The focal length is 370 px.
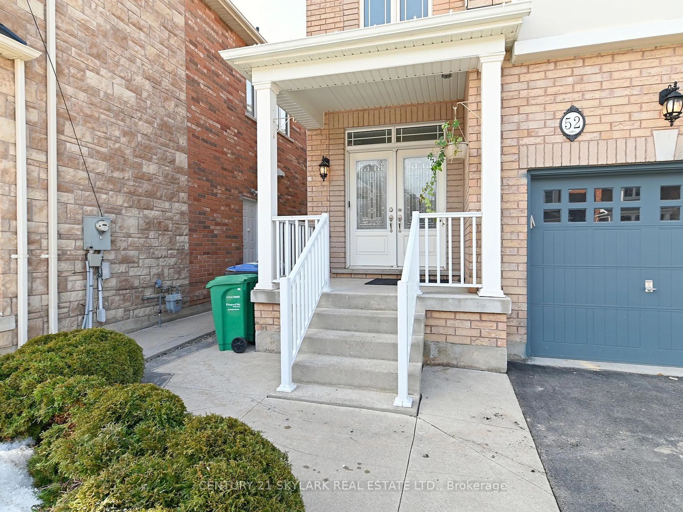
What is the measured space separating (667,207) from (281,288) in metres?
4.12

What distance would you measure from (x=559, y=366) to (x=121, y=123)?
6478 mm

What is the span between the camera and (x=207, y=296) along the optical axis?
728cm

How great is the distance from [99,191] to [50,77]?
1383 mm

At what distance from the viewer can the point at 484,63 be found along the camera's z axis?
11.9 ft

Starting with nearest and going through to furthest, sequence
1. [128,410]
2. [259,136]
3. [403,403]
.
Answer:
[128,410] < [403,403] < [259,136]

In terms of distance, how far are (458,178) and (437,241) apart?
1.98 m

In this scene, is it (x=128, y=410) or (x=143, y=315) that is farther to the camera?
(x=143, y=315)

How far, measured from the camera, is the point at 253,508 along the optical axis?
4.11 feet

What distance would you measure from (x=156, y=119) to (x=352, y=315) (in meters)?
4.73

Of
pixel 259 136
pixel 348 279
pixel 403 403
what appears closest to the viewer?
pixel 403 403

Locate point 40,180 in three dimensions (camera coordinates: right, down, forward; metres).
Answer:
(-3.44, -0.86, 4.30)

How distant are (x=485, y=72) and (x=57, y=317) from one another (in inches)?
217

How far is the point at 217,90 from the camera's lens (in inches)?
296

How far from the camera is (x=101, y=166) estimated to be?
5066 millimetres

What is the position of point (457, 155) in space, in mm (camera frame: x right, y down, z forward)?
(1409, -1212, 4388)

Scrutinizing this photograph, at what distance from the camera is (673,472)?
2084 millimetres

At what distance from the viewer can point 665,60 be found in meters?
3.60

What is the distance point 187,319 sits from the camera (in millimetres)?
6447

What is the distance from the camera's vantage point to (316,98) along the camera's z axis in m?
5.30

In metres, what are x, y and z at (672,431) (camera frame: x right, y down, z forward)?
(2.35, 1.25, 2.52)

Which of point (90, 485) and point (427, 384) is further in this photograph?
point (427, 384)

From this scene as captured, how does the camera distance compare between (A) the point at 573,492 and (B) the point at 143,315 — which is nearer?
(A) the point at 573,492
